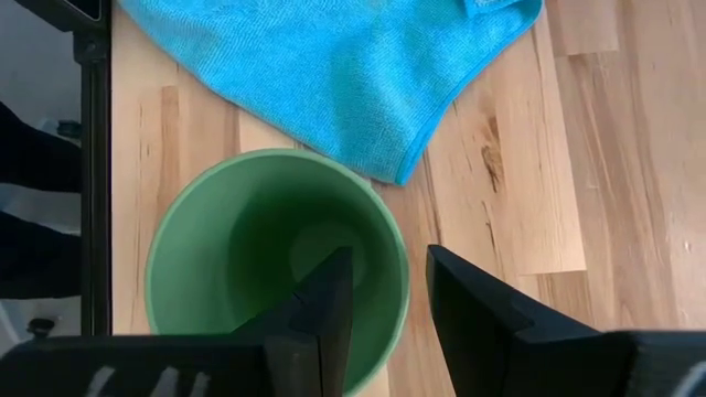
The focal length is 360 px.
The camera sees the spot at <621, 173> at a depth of 23.3 cm.
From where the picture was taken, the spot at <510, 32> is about 23.9 cm away.
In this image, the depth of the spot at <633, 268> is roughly 22.6 cm.
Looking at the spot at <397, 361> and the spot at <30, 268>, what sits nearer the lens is the spot at <397, 361>.
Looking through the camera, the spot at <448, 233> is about 23.5 cm away.
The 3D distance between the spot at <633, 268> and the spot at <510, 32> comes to 17.4 cm.
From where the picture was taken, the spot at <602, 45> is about 24.2 cm away.
